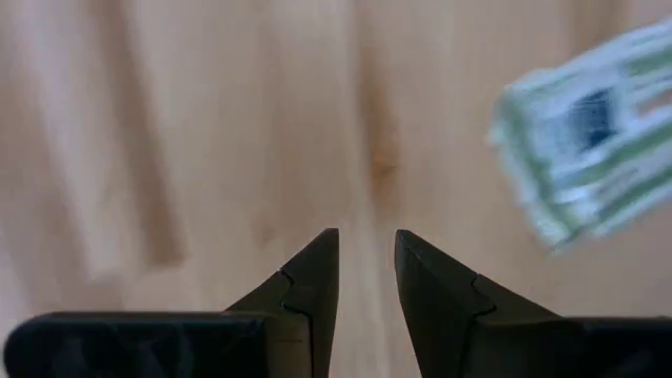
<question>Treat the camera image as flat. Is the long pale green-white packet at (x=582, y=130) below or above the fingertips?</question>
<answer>The long pale green-white packet at (x=582, y=130) appears above the fingertips in the camera image.</answer>
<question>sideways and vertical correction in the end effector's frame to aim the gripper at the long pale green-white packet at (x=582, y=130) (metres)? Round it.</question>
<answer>Shift 0.10 m right and 0.03 m up.</answer>
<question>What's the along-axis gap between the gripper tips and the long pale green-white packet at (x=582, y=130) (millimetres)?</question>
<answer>About 57 mm.</answer>
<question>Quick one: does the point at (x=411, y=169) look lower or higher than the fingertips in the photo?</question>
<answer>The point at (x=411, y=169) is higher in the photo.</answer>
